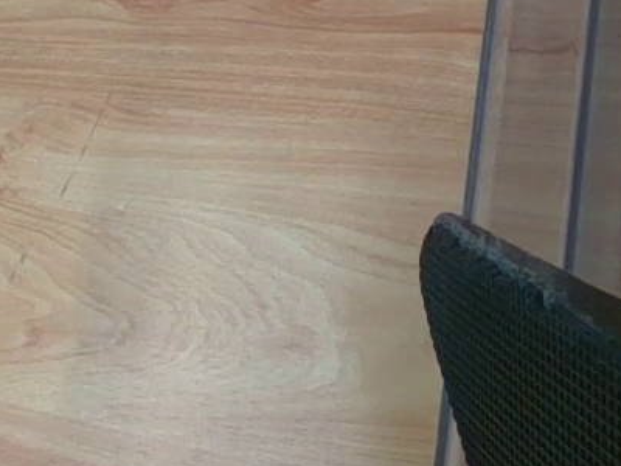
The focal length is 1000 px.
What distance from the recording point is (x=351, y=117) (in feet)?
0.85

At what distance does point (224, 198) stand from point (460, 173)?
0.06m

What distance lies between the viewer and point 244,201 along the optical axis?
0.867 ft

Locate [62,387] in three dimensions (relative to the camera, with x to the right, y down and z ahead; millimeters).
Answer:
(-68, 42, 273)

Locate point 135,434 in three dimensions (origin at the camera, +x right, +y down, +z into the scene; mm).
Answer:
(-47, 52, 266)

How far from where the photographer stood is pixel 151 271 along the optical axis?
270 millimetres

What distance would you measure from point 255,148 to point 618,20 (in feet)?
0.30

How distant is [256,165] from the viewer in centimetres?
26.5

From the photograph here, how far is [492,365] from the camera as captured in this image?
132mm

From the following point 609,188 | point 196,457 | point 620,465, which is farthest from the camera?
point 196,457

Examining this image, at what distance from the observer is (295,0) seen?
0.27 metres

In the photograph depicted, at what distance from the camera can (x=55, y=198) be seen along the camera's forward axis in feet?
0.92

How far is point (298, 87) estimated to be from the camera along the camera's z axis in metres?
0.26

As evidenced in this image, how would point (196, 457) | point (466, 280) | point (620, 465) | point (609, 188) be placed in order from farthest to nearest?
point (196, 457)
point (609, 188)
point (466, 280)
point (620, 465)

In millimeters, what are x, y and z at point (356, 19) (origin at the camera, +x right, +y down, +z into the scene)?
(11, -56, 261)

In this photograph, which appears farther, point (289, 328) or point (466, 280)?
point (289, 328)

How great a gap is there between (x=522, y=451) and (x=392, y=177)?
13.6 centimetres

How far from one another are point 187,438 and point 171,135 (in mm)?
80

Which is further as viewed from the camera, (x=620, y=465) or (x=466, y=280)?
(x=466, y=280)

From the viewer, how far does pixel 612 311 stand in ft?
0.37

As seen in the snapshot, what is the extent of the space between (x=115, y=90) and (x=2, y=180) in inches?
1.74

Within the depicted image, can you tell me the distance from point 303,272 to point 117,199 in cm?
5.7
